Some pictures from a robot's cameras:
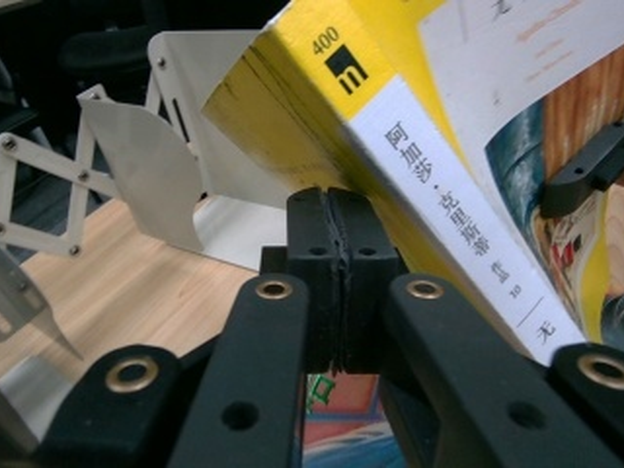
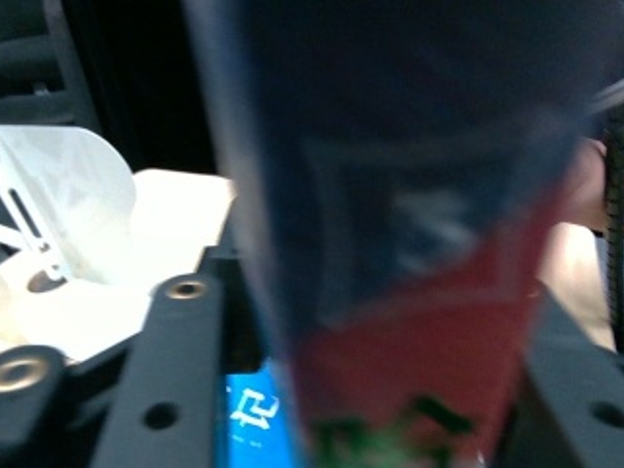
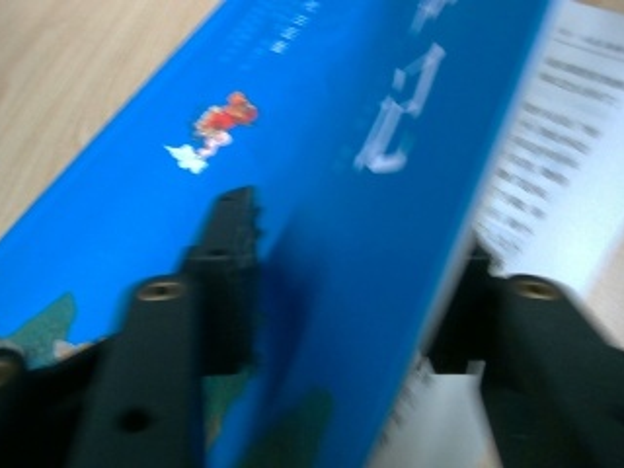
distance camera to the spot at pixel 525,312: 6.8 cm
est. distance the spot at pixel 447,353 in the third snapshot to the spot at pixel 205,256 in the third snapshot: 5.0 cm
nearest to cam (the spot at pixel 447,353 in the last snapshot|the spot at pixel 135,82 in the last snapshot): The spot at pixel 447,353 in the last snapshot
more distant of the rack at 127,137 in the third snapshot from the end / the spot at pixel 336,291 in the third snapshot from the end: The rack at 127,137 in the third snapshot from the end
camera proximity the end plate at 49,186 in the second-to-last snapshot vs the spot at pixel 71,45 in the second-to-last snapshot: The end plate at 49,186 in the second-to-last snapshot
